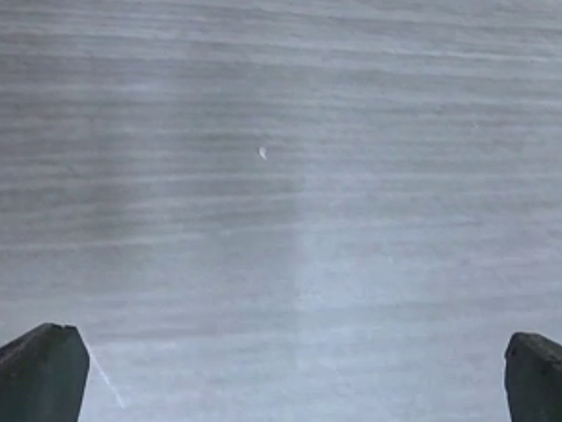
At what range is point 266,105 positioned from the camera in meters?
0.259

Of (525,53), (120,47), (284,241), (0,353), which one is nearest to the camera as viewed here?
(0,353)

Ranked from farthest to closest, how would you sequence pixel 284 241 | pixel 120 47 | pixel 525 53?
pixel 525 53, pixel 284 241, pixel 120 47

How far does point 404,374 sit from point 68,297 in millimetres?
131

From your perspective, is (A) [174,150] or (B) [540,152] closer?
(A) [174,150]

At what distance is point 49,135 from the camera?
0.782 feet

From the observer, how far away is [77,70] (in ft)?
0.784

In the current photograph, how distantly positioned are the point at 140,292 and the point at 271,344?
0.052 meters

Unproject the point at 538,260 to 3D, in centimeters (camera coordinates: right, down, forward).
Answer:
(10.7, 2.1, 30.0)

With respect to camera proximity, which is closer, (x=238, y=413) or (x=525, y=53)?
(x=238, y=413)

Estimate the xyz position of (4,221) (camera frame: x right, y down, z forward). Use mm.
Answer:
(-88, 4, 236)

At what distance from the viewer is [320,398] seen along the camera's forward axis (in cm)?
27.5

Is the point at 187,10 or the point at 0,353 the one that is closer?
the point at 0,353

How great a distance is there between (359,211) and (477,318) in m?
0.069

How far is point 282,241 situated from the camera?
0.265 metres

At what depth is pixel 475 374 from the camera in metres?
0.296

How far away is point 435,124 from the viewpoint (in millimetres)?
279

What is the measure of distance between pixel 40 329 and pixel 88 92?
0.393 ft

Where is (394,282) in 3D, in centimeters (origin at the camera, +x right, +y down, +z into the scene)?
(4.4, 2.8, 28.0)

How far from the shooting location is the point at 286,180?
0.865ft

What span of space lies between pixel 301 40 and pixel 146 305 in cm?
10.7

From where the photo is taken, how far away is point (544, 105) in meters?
0.293

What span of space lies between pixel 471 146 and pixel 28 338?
7.86 inches
